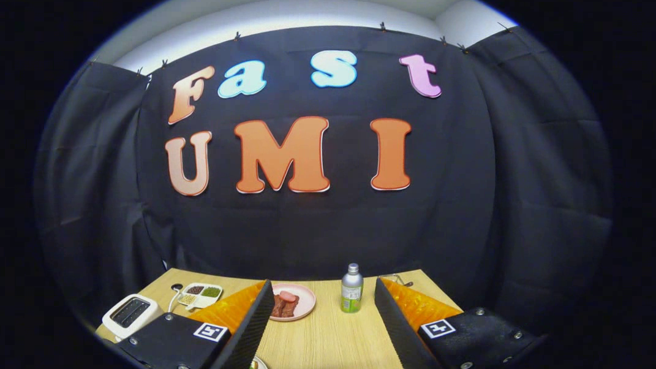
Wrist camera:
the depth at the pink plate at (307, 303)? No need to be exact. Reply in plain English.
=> I'd estimate 53 cm.
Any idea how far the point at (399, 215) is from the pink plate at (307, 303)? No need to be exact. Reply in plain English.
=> Straight line: 50 cm.
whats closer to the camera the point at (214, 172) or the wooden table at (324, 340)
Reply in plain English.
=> I'd say the wooden table at (324, 340).
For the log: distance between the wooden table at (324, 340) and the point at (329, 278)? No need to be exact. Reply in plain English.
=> Just about 40 cm.
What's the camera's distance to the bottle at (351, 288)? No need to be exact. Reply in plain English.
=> 46 cm or so.
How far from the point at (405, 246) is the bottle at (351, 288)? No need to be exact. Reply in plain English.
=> ~38 cm
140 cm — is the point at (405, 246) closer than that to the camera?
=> Yep.
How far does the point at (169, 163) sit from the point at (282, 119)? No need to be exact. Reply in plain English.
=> Around 62 cm, point to point.
